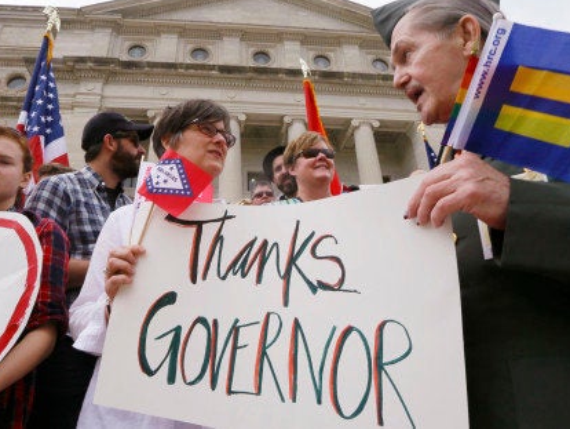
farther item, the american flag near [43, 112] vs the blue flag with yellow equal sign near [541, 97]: The american flag
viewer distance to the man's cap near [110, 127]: 175 cm
